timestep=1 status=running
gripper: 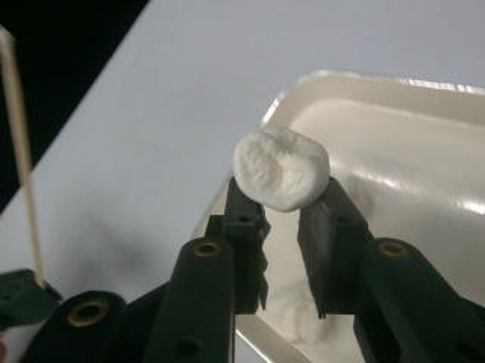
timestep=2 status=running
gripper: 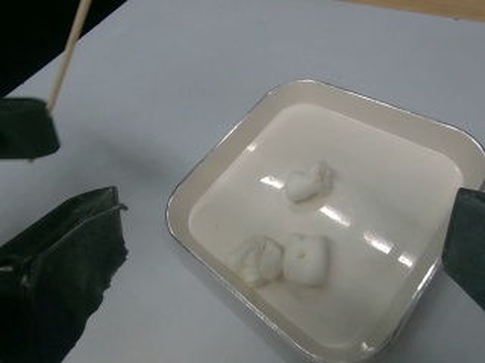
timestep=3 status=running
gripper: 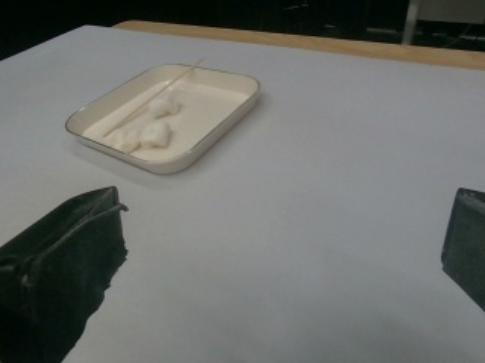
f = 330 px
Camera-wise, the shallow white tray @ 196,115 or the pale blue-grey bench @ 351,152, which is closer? The pale blue-grey bench
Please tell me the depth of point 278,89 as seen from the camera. Approx. 0.344 metres
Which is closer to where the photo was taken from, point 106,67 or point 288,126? Point 288,126
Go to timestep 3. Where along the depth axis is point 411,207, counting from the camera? Approx. 0.209 metres
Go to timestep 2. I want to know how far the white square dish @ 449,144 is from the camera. Approx. 0.191 metres
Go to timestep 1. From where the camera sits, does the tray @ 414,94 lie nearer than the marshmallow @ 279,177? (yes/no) No
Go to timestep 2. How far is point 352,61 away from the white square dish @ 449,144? Approx. 0.112 metres
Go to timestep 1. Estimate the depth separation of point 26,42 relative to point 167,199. Approx. 0.260 metres
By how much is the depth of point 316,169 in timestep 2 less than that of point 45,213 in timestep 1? 0.151 metres
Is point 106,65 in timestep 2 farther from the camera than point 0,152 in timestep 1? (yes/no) No
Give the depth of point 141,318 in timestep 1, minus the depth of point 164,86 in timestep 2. -0.258 metres
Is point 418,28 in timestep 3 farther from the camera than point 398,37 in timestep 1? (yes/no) Yes
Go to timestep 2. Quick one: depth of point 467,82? Approx. 0.224 metres
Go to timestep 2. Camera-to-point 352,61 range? Approx. 0.266 metres
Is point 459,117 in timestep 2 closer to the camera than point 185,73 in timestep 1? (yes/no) Yes
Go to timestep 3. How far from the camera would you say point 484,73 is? Approx. 0.319 metres
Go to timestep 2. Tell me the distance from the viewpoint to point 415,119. Approx. 0.199 metres
